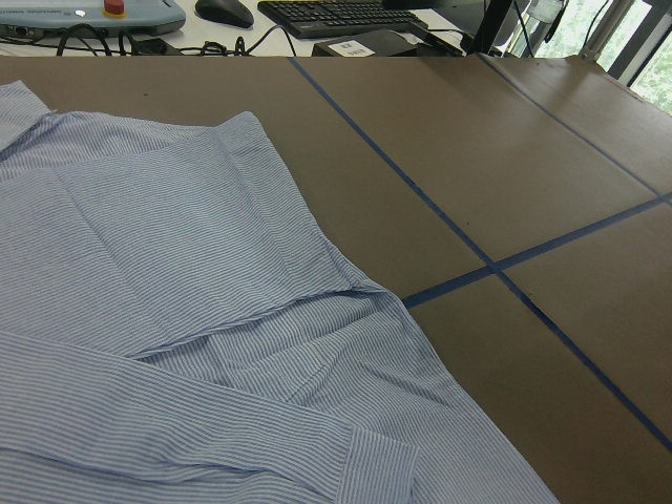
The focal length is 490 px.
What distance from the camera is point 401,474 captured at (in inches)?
11.26

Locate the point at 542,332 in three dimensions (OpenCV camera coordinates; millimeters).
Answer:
(175, 66, 416)

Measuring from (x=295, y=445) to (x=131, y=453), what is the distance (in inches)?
3.41

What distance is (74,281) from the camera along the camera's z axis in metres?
0.314

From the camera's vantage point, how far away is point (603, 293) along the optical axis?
1.580 feet

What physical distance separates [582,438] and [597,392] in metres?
0.053

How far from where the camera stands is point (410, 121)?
0.625 meters

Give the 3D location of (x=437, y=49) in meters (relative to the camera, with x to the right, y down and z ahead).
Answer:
(0.212, -0.431, 1.027)

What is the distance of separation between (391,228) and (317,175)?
0.091m

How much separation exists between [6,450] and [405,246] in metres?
0.323

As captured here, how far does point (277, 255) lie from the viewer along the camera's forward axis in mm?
375

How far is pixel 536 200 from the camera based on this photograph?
0.576 m

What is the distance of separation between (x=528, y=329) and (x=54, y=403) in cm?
35.0

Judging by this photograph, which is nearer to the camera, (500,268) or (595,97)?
(500,268)

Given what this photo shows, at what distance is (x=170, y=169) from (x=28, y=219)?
0.118 metres

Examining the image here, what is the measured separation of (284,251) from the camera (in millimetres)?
379

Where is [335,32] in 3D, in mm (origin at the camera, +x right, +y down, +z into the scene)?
(-2, -470, 1029)

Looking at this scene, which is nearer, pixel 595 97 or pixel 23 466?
pixel 23 466

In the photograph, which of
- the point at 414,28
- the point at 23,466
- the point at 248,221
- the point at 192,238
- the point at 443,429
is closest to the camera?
the point at 23,466

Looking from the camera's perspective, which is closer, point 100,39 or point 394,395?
point 394,395

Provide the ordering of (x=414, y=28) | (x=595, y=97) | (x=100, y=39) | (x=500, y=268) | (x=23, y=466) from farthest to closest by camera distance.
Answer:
(x=414, y=28)
(x=595, y=97)
(x=100, y=39)
(x=500, y=268)
(x=23, y=466)

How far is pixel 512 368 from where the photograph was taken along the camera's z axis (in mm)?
378

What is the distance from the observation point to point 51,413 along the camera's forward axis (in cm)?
25.3
